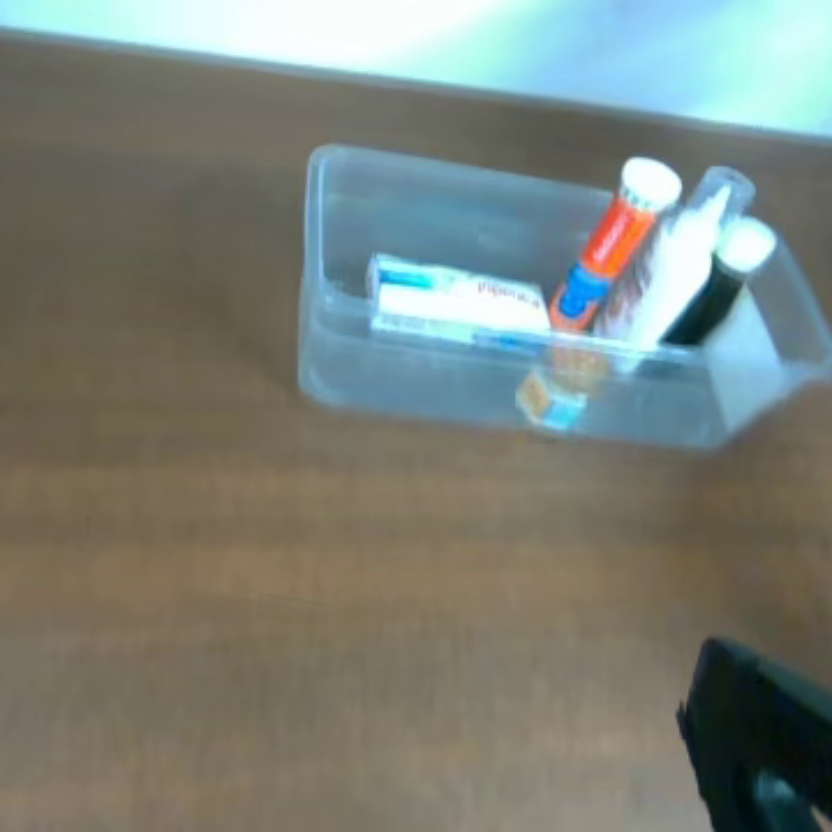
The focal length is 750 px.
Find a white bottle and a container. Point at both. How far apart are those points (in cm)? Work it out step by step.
White bottle: at (650, 296), depth ≈ 47.4 cm
Container: at (481, 220), depth ≈ 49.0 cm
Difference in the image plane ≈ 11.6 cm
Depth difference = 49.0 − 47.4 = 1.6 cm
Distance = √(difference in the image plane² + depth difference²) = √(11.6² + 1.6²) = 11.7 cm
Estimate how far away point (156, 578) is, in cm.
37.9
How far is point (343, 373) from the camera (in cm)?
43.4
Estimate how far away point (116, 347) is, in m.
0.457
